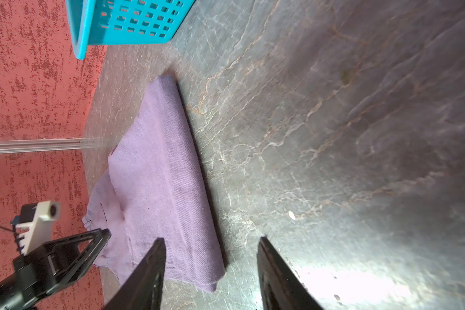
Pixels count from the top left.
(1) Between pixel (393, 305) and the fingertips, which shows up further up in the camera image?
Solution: In the camera image, the fingertips appear further up.
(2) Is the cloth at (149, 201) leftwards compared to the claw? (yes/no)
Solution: yes
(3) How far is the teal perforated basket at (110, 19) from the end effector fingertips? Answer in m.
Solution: Distance is 0.20 metres.
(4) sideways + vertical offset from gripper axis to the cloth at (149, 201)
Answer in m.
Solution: Go 0.10 metres left and 0.12 metres down.
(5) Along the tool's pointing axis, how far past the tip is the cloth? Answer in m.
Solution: About 0.17 metres.
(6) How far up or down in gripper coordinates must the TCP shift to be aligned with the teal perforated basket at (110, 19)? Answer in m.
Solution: It's 0.12 metres up in the gripper's frame.
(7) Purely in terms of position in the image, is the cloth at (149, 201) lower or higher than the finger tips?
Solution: In the image, the cloth at (149, 201) appears higher than the finger tips.
